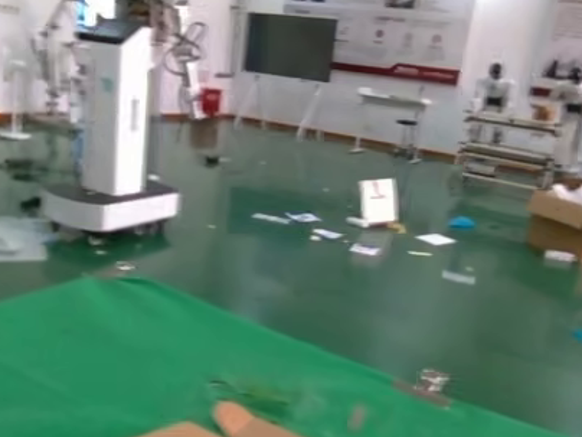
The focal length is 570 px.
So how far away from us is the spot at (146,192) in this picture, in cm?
About 329.9 centimetres.
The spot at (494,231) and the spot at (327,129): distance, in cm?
They're about 338.8 centimetres apart.
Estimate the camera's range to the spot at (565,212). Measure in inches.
The camera is 152.7 inches from the spot at (565,212).
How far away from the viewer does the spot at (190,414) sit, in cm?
Approximately 60.0 centimetres.
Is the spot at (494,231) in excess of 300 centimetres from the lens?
yes
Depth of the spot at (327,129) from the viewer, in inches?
Somewhere near 298.3 inches.
